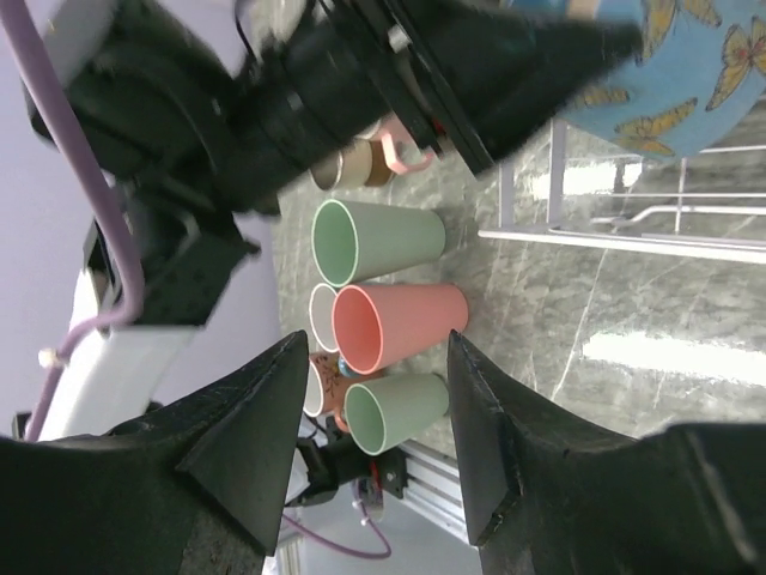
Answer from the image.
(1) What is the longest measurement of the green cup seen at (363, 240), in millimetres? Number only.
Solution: 142
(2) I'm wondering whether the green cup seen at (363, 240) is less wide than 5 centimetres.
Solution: no
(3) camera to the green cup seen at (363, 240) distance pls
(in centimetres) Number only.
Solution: 44.0
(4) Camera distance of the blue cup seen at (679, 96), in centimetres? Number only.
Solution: 21.9
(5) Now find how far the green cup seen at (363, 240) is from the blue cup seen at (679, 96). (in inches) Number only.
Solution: 10.9
